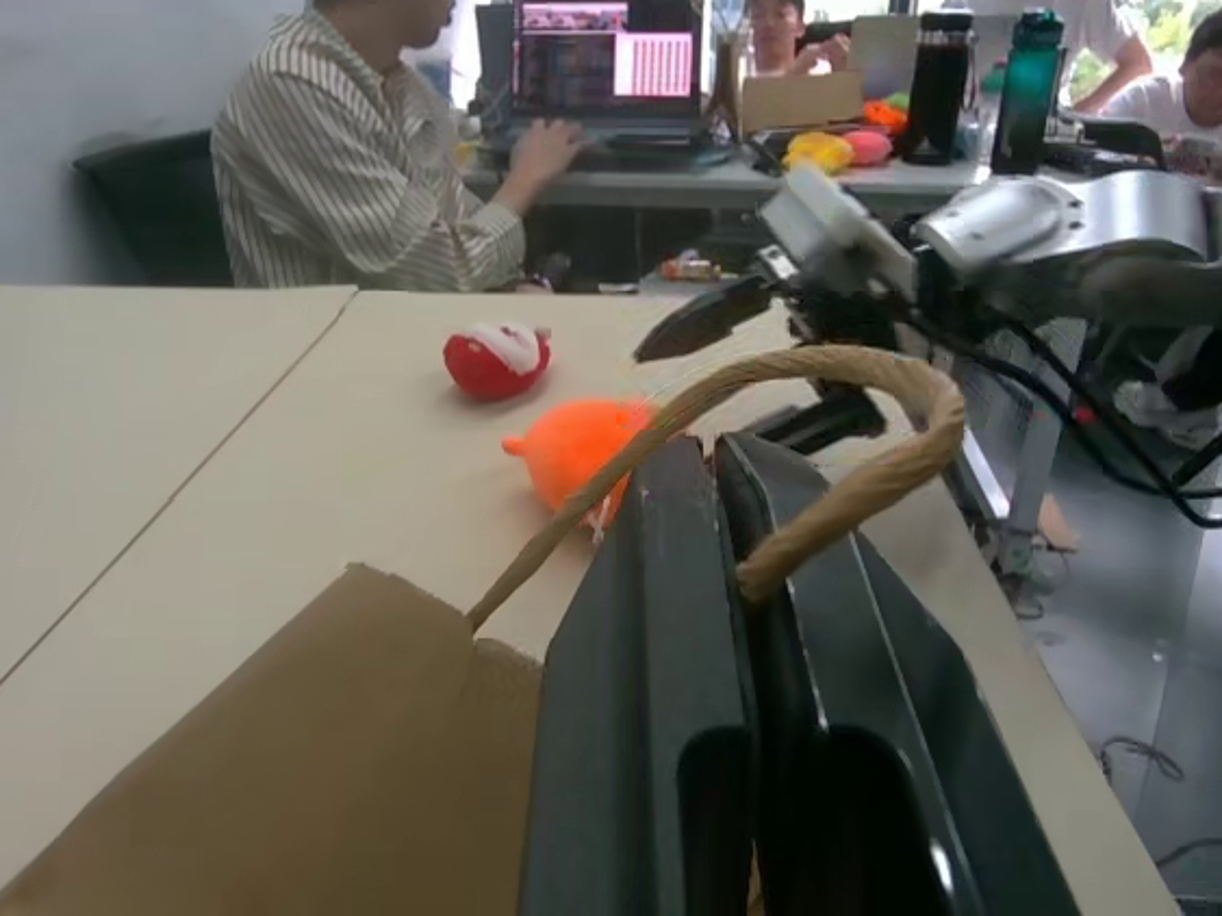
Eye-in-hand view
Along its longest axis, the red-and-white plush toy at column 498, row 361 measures 0.068 meters.
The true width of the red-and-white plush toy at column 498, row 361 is 0.047 meters.
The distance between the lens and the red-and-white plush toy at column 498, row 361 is 0.538 meters.
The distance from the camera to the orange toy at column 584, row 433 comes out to 0.443 meters.
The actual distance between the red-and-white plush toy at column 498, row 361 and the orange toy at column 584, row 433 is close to 0.119 meters.
